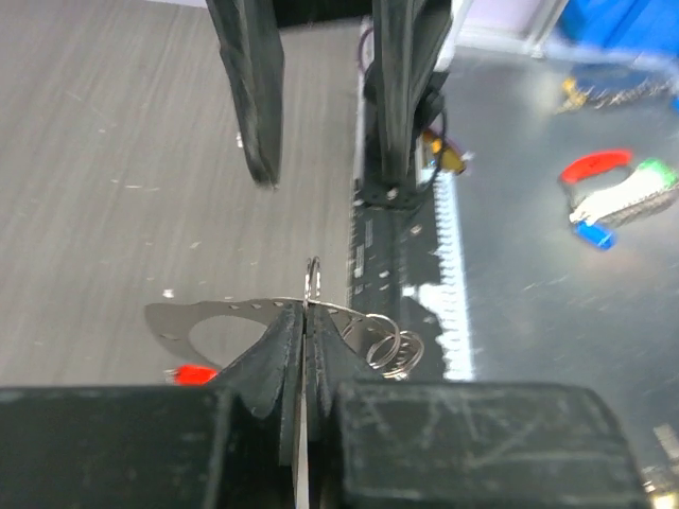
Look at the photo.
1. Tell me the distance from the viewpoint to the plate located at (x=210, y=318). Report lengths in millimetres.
466mm.
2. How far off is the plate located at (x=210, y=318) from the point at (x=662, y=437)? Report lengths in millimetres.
464mm.
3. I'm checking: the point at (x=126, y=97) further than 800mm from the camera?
No.
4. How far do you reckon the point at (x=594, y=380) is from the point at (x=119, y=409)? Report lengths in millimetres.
549mm.
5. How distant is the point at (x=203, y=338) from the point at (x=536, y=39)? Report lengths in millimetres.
731mm.
